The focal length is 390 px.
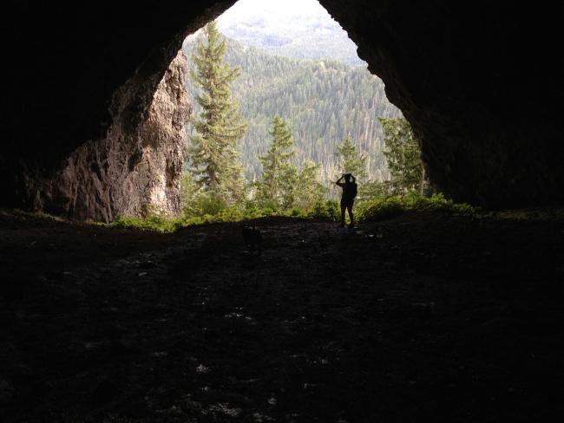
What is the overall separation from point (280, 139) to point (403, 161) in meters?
17.2

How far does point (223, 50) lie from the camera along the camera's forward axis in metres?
42.4

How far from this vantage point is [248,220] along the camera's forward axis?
53.7ft

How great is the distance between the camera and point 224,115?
4244 cm

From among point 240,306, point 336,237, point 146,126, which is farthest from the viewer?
point 146,126

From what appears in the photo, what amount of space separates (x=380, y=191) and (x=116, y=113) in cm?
2870

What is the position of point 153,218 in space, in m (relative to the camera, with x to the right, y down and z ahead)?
(-5.42, 0.31, 16.31)

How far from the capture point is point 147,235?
39.3 feet

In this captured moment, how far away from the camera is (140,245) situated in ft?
32.1

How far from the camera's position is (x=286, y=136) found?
45625 millimetres

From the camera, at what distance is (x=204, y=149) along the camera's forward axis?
134ft

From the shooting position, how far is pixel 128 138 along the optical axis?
1980 cm

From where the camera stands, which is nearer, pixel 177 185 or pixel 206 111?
pixel 177 185

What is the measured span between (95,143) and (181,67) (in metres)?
13.8

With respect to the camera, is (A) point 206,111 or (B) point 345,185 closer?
(B) point 345,185

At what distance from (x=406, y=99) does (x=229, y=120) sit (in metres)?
30.9

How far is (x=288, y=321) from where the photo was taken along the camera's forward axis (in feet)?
16.3

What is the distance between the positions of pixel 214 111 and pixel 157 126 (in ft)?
55.3

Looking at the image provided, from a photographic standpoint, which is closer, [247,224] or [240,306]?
[240,306]

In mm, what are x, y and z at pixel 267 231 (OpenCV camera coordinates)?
(-473, 674, 12820)

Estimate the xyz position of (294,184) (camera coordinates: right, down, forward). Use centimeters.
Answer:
(146, -317, 4503)

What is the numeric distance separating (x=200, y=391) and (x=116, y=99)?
578 inches

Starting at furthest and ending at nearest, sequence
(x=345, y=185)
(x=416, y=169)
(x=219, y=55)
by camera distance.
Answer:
1. (x=219, y=55)
2. (x=416, y=169)
3. (x=345, y=185)
